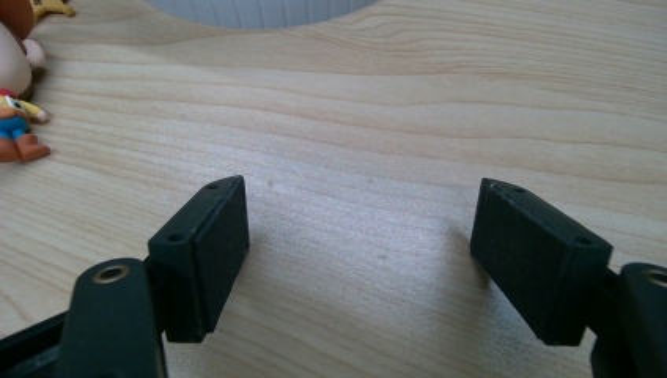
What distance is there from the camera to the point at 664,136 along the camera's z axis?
0.13 metres

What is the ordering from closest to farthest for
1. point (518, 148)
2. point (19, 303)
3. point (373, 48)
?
point (19, 303), point (518, 148), point (373, 48)

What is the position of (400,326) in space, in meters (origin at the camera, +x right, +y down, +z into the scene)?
(0.019, 0.038, 0.095)

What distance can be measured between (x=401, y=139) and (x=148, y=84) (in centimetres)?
10.3

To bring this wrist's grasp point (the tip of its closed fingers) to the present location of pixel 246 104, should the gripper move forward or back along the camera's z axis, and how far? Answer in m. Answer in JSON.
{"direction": "forward", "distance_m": 0.020}

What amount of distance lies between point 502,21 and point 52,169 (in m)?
0.19

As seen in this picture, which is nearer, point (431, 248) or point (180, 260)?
point (180, 260)

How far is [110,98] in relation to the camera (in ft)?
0.44

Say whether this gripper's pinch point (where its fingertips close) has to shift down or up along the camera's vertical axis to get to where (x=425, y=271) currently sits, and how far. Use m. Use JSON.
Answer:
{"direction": "down", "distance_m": 0.018}

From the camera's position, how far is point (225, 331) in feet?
0.31

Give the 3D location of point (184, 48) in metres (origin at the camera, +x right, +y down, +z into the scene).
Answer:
(-0.064, -0.061, 0.147)

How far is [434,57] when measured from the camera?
146mm

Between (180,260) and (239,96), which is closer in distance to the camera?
(180,260)

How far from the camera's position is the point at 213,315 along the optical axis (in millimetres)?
69

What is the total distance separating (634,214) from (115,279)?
0.15 m

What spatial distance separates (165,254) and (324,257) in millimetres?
52

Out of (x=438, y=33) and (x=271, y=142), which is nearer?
(x=271, y=142)

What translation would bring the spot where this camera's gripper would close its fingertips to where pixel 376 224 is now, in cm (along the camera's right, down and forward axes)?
(0.5, 0.5, -0.3)

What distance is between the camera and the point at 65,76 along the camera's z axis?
0.14 m

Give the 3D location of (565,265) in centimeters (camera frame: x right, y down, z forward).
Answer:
(4.2, 1.4, 6.2)

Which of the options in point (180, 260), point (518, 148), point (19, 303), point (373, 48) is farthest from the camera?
point (373, 48)

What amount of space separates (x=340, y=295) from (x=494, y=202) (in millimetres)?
49

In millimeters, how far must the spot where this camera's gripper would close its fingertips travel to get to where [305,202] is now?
18

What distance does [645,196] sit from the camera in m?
0.12

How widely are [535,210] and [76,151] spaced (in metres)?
0.14

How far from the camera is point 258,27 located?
0.497ft

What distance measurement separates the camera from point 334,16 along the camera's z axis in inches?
6.13
